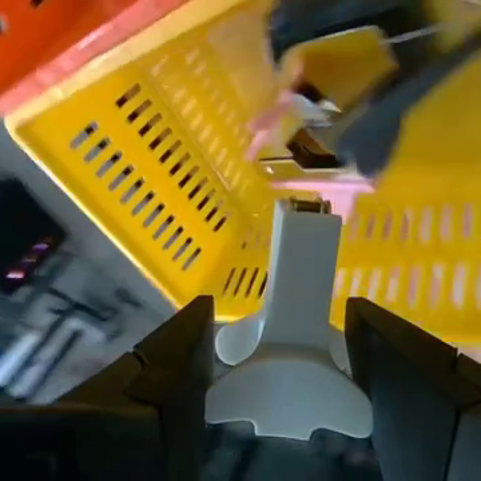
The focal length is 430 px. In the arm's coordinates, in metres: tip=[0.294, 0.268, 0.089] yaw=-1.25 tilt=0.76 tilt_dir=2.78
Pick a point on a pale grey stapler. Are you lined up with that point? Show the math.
Pale grey stapler: at (293, 333)
Where the gripper would land if lowered vertically: (399, 144)
Error right in the picture: about 0.004 m
Error up in the picture: about 0.015 m, after correcting for the viewing angle (in raw pixels, the point is below the landing spot)
Picture right, in the arm's axes = (cos(yaw), sin(yaw)) = (cos(-1.25), sin(-1.25)) = (0.315, -0.949)
Picture up, in the arm's axes = (-sin(yaw), cos(yaw)) = (0.949, 0.315)
Move = error right * picture right + error up * picture up = 0.004 * (0.315, -0.949) + 0.015 * (0.949, 0.315) = (0.015, 0.001) m
Target = tip + move = (0.294, 0.268) + (0.015, 0.001) = (0.309, 0.269) m
Length of the move = sqrt(0.015^2 + 0.001^2) = 0.015 m
Lined up (within 0.02 m)? 0.015 < 0.02, so yes
